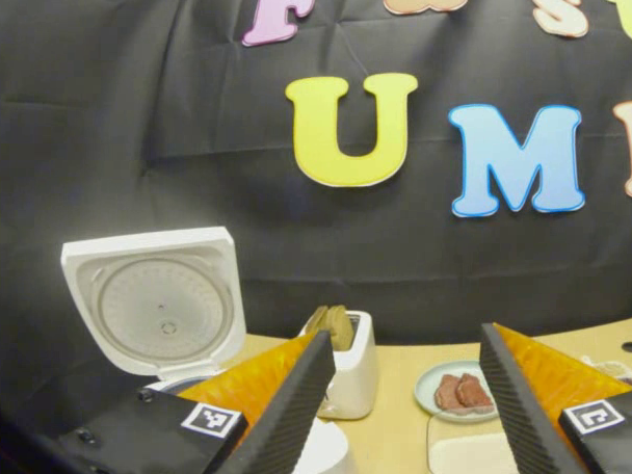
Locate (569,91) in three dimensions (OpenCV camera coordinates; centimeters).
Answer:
(63.6, -41.8, 58.8)

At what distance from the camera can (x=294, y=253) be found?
934 millimetres

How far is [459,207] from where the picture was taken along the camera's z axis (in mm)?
768

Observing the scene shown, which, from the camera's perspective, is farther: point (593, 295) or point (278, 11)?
point (278, 11)

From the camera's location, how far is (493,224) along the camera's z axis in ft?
2.458

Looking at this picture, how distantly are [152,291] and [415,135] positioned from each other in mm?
699

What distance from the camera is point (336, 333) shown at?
609 millimetres

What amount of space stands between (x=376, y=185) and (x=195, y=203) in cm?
55.9

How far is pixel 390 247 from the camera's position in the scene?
2.799 ft

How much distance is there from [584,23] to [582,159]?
48.3cm

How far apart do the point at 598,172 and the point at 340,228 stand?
0.720 m

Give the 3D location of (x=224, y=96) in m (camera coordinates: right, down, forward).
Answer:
(-0.306, -0.464, 0.907)

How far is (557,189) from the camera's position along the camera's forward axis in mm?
660

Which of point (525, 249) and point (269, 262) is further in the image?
point (269, 262)

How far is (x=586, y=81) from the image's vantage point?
557mm

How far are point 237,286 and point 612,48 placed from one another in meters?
1.138

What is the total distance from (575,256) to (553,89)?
520 millimetres

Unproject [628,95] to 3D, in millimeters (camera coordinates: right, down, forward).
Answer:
(823, -419, 511)

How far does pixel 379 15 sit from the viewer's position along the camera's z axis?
73.0 centimetres

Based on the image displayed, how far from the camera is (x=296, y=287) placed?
3.150 ft
